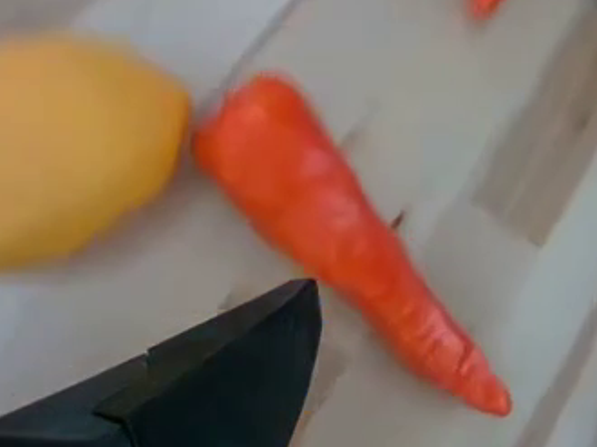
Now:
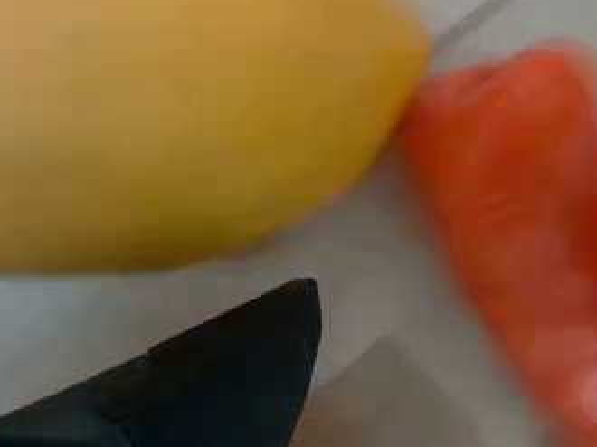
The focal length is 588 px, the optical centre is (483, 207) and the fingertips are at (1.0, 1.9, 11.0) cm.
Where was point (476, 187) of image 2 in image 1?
[249, 171]
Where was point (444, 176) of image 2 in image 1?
[229, 171]
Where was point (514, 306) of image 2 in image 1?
[307, 244]
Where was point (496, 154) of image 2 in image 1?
[253, 148]
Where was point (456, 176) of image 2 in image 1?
[236, 168]
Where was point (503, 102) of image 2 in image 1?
[247, 117]
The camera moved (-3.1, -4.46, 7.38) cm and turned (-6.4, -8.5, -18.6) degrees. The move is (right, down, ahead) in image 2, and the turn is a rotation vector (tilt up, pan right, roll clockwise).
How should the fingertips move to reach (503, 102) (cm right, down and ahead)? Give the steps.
In image 1: (247, 117)
Lens distortion: small
With the camera's turn undone = (247, 117) rotated by (6.4, 8.5, 18.6) degrees = (387, -2)
Parallax in x = 387 − 503 = -116 px
Pixels from centre = 387 − 483 = -96 px
Depth = (focal length × move right − pixels from centre × move ahead) / parallax = (588 × (-3.1) − (-96) × 7.38) / (-116) = (-1822.8 − (-708.48)) / (-116) = -1114.32 / (-116) = 9.6 cm
Right of the camera = (x − centre x) × depth / focal length = (503 − 483) × 9.6 / 588 = 0.3 cm
Down from the camera = (y − centre y) × depth / focal length = (102 − 207) × 9.6 / 588 = -1.7 cm
Offset = (right, down, depth) − fingertips = (0.3, -1.7, 9.6) − (1.0, 1.9, 11.0) = (-0.7, -3.6, -1.4) cm
Is that point where the fingertips would close? no
